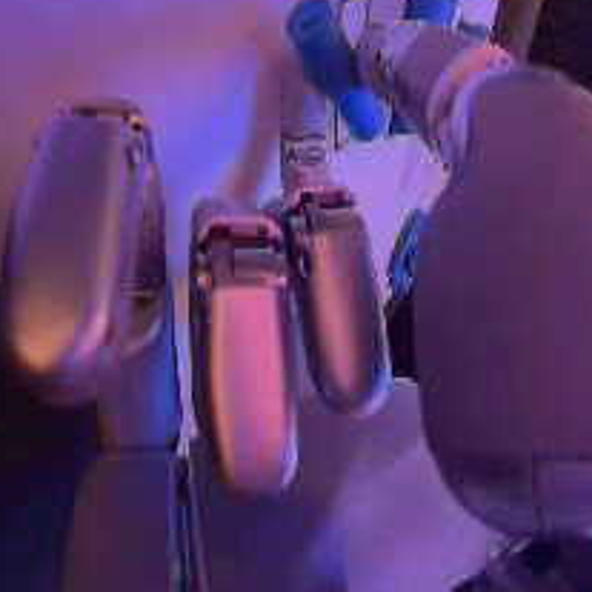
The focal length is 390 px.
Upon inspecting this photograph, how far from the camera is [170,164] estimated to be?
0.350 ft

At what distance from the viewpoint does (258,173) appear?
13.8 cm

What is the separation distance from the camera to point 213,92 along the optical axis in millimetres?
105

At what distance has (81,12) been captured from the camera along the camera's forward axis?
6.7cm

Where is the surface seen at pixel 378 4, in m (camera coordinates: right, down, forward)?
(0.027, -0.082, 0.117)

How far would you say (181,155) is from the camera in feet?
0.35

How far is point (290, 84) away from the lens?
0.404ft

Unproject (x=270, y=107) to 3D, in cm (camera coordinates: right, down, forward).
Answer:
(-1.0, -5.1, 12.6)

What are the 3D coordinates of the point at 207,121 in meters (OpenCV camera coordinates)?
(-0.027, -0.040, 0.109)

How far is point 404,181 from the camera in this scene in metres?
0.27

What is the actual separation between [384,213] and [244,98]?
17.2cm

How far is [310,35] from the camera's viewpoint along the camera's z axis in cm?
10.5

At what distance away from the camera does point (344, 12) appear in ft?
0.35
